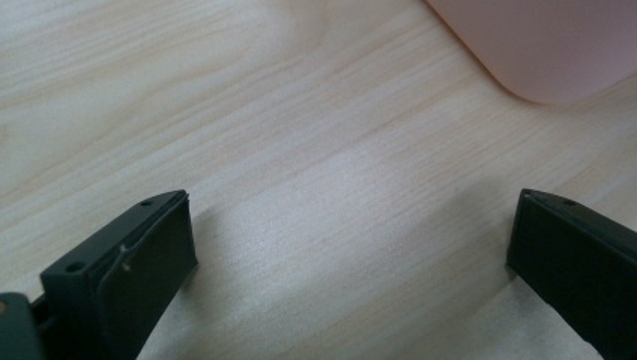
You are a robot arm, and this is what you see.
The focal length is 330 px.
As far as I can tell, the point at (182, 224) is 8 centimetres from the camera.
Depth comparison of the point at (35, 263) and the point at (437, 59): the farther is the point at (437, 59).
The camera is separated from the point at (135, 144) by 11 centimetres.
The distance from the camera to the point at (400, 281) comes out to 9 centimetres.
